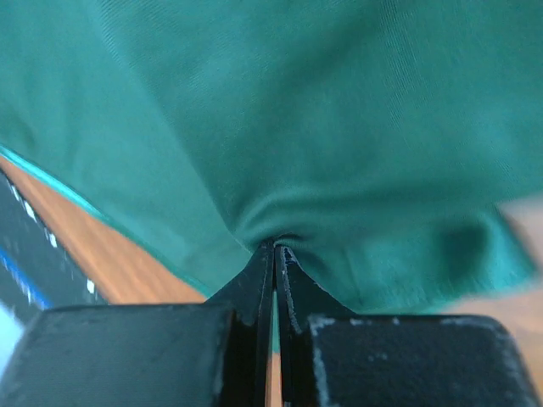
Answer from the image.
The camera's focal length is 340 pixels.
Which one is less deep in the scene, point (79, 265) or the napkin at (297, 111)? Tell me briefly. That would be the napkin at (297, 111).
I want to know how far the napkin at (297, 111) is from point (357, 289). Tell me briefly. I'd say 88 millimeters.
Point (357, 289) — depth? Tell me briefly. Roughly 159 millimeters from the viewpoint.
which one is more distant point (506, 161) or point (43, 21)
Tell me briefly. Point (43, 21) lies farther out.
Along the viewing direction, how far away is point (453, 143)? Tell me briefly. Somewhere near 118 millimeters.
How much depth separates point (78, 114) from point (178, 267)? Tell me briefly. Something like 42 millimeters.
